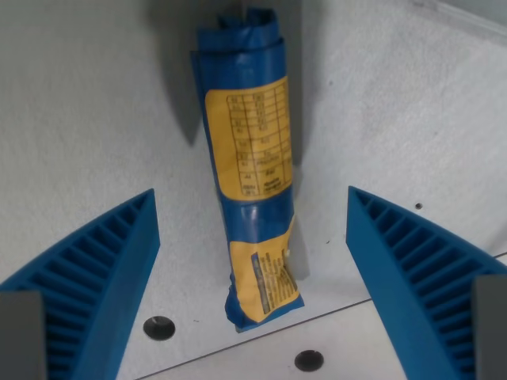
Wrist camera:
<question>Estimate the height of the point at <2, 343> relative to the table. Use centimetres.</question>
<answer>approximately 14.8 cm</answer>
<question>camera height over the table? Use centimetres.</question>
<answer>approximately 21.4 cm</answer>
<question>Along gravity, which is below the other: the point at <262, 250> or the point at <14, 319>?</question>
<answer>the point at <262, 250></answer>
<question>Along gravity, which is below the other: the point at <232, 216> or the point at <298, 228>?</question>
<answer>the point at <298, 228></answer>
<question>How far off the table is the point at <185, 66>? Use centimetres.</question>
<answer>approximately 0.0 cm</answer>
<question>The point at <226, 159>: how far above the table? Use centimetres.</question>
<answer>approximately 2.9 cm</answer>
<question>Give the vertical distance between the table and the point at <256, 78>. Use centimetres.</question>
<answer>approximately 3.4 cm</answer>
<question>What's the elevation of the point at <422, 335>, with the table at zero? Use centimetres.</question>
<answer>approximately 13.8 cm</answer>
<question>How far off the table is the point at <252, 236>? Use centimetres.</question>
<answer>approximately 3.3 cm</answer>
